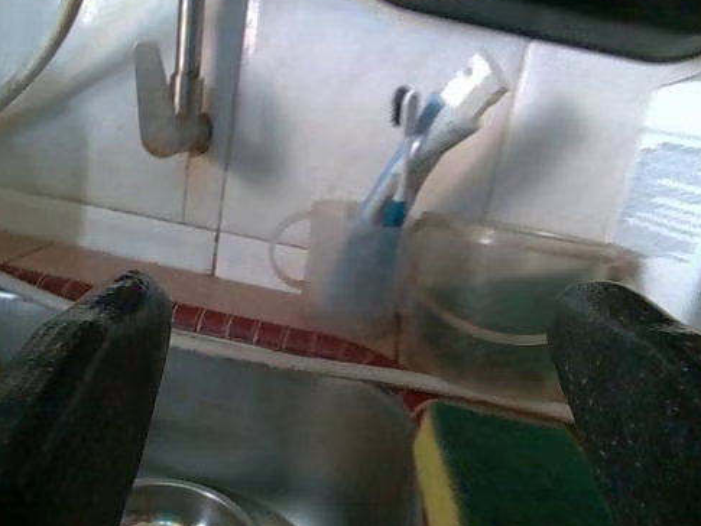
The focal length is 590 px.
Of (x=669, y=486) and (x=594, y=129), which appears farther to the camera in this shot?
(x=594, y=129)

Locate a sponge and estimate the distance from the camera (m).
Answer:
[499, 518], 0.206 m

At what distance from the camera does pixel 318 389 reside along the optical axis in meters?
0.35

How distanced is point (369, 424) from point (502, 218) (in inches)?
6.90

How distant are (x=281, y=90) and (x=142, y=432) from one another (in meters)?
0.35

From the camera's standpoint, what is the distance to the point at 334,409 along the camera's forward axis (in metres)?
0.36

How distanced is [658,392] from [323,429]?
12.11 inches

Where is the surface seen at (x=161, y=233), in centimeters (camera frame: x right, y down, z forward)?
(-14.7, -2.3, 44.2)

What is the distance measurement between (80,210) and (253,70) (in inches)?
6.93

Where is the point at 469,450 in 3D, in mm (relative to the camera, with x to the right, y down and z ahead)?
(48, 77, 242)

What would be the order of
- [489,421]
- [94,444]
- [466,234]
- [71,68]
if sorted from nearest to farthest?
[94,444]
[489,421]
[466,234]
[71,68]

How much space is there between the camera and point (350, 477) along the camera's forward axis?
361mm

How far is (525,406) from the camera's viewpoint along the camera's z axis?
32.4cm

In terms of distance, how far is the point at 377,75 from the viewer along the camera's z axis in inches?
15.67

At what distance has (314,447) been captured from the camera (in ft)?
1.21

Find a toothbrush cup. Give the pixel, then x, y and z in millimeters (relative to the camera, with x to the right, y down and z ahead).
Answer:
(349, 273), at (-2, 7, 372)

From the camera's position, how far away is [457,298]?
31.9 cm

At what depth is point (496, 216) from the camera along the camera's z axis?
419mm

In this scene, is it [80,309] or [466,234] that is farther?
[466,234]
